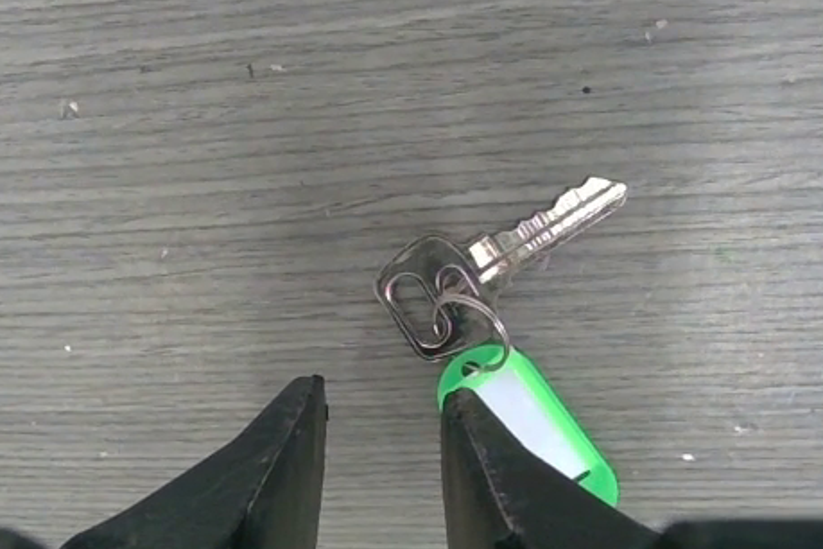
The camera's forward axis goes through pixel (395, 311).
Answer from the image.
Find the displacement vector from the gripper fingertips to the green key, in metres, with components along the camera axes, x right, y down, z forward.
=> (0.027, -0.002, 0.009)
